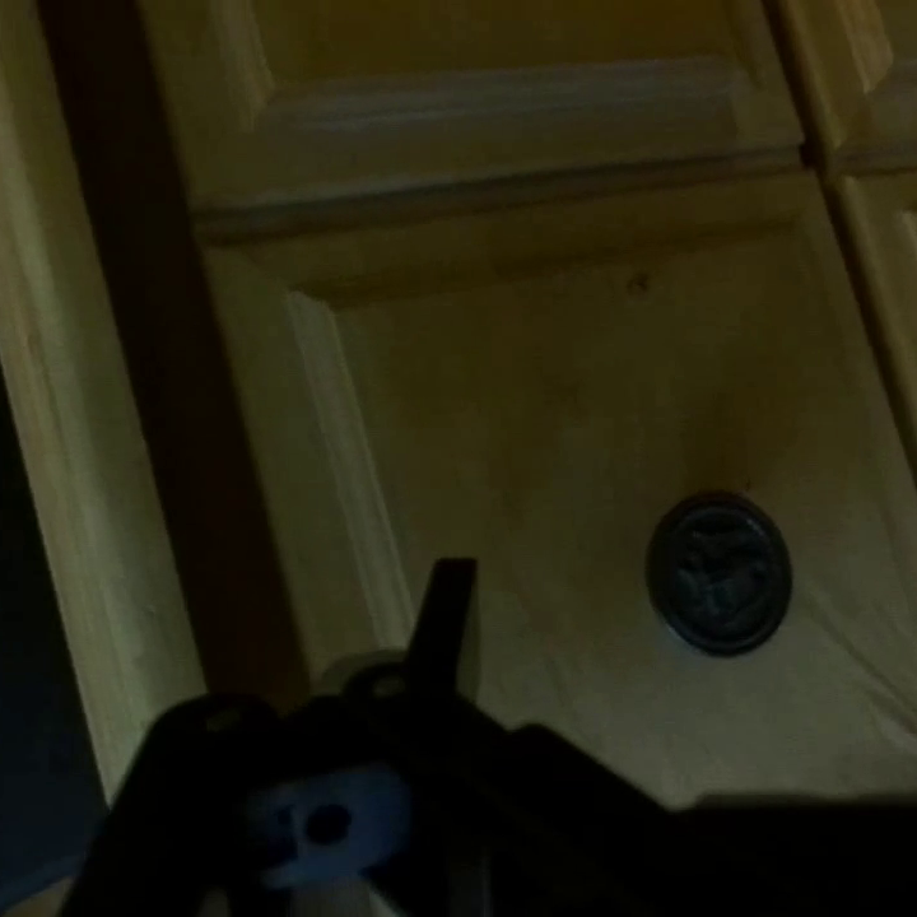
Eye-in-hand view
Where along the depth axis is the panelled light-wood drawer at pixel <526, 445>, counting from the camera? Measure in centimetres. 18.3 cm or so.
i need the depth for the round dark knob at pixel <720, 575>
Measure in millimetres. I'd estimate 173 mm.
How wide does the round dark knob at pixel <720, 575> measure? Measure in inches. Maybe 1.2 in.
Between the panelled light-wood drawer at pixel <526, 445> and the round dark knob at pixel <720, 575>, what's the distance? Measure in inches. Somewhere around 1.8 in.
